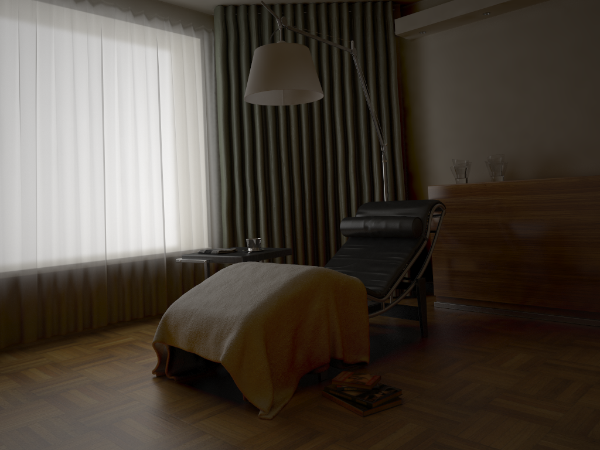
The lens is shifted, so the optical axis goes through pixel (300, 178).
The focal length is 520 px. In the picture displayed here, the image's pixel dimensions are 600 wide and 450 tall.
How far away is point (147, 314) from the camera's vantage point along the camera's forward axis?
3.81m

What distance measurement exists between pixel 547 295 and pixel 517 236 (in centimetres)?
40

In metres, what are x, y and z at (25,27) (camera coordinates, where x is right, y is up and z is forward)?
(-1.75, 0.96, 3.29)

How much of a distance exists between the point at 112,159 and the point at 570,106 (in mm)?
3221

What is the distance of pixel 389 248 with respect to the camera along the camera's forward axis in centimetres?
318

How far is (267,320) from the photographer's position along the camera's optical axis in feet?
7.07

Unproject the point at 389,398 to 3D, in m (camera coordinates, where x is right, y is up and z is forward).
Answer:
(0.35, -0.87, 2.05)

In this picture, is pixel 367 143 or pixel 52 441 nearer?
pixel 52 441

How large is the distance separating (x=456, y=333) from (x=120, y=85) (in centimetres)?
281

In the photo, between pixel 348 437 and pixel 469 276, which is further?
pixel 469 276

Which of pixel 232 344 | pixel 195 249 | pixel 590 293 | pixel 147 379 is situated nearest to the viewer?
pixel 232 344

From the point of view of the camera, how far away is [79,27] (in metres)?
3.58

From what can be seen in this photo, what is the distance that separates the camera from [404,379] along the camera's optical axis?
234cm

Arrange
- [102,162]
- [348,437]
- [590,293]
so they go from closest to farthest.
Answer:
[348,437]
[590,293]
[102,162]

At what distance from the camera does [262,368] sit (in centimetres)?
207

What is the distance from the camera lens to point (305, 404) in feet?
6.91

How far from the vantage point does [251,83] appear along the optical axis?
279 centimetres

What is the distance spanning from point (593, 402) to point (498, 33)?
9.13 ft

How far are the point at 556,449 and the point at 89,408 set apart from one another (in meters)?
1.78

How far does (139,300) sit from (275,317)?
189 centimetres

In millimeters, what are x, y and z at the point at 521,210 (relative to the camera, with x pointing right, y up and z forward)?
(1447, -210, 3377)

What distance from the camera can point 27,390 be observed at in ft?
7.97
